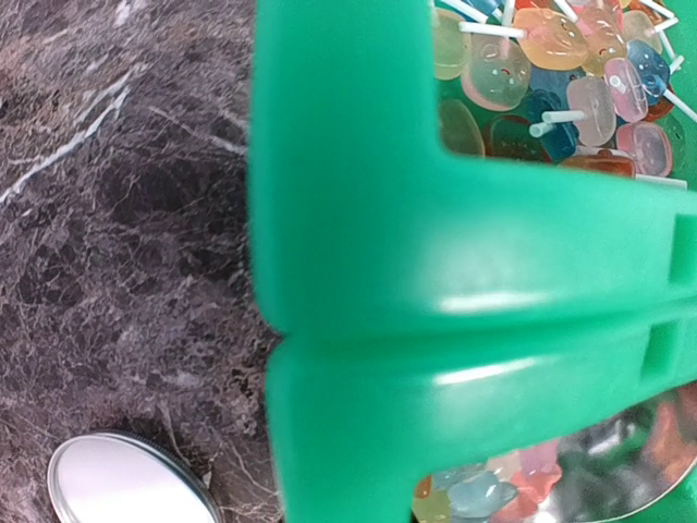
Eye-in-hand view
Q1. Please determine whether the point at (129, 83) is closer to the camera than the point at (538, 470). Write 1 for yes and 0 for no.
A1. 0

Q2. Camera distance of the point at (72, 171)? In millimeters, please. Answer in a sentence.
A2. I'd estimate 127 millimeters.

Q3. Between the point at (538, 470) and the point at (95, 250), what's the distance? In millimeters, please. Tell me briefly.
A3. Estimated: 177 millimeters.

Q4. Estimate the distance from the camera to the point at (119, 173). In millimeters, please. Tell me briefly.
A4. Depth: 128 millimeters.

